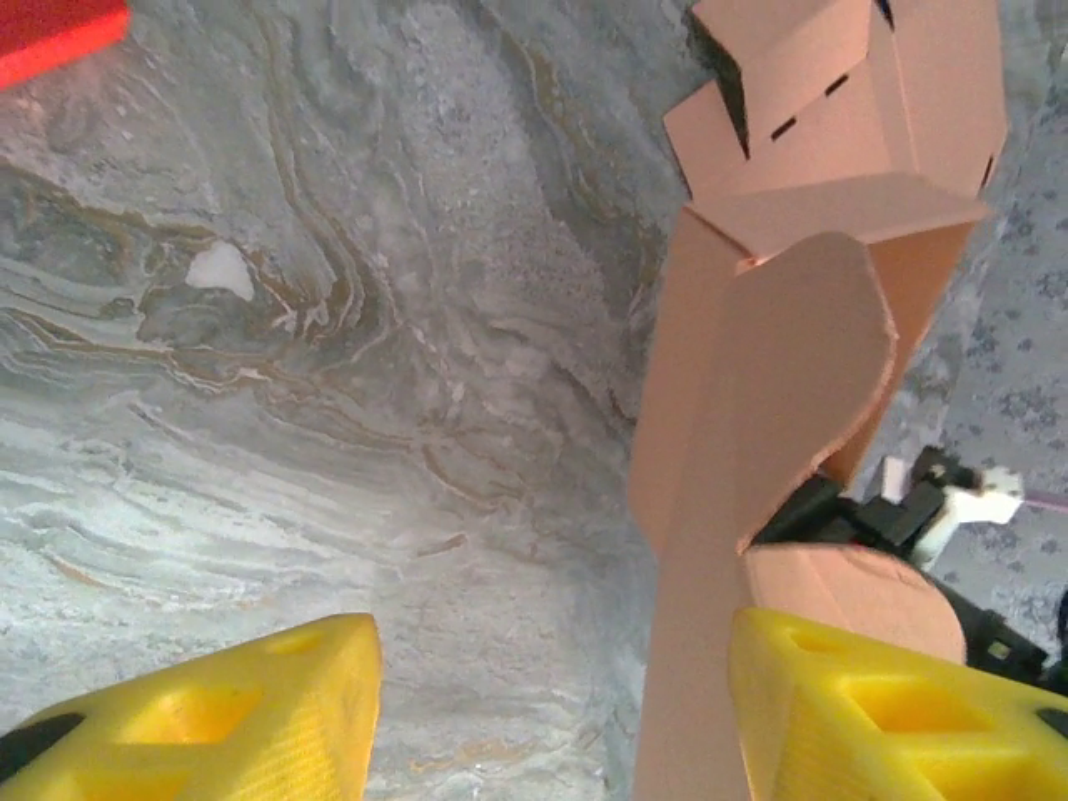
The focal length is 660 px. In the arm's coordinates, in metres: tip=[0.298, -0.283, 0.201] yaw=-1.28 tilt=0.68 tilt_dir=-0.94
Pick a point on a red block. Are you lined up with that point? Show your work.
Red block: pixel (45, 34)
Where the gripper would land if lowered vertically: (245, 404)
Gap right in the image ≈ -0.043 m
Gap up in the image ≈ 0.108 m
Image right, in the arm's axes = (cos(yaw), sin(yaw)) = (cos(-1.28), sin(-1.28)) = (0.287, -0.958)
Image up, in the arm's axes = (-sin(yaw), cos(yaw)) = (0.958, 0.287)
Move = gap right × image right + gap up × image up = -0.043 × (0.287, -0.958) + 0.108 × (0.958, 0.287) = (0.091, 0.072) m
Target = tip + move = (0.298, -0.283) + (0.091, 0.072) = (0.389, -0.211) m
Length of the move = √(0.091² + 0.072²) = 0.116 m
Lined up (within 0.02 m)? 0.116 ≥ 0.02, so no
